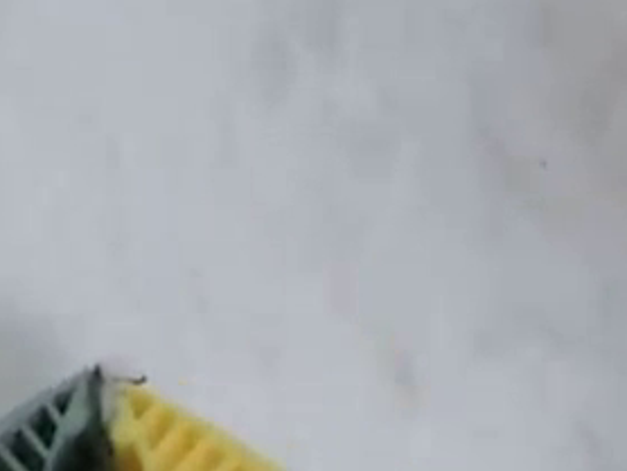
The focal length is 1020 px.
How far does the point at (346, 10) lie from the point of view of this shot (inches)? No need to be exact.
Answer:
6
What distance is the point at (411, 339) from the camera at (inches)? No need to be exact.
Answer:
6
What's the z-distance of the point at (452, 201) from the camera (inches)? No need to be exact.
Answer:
6
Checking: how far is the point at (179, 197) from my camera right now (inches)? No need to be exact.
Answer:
6
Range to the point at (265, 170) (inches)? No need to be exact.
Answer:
6
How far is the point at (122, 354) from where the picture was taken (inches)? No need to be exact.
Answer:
6
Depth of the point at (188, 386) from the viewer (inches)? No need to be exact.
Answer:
5
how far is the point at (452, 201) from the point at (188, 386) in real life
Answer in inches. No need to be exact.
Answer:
2
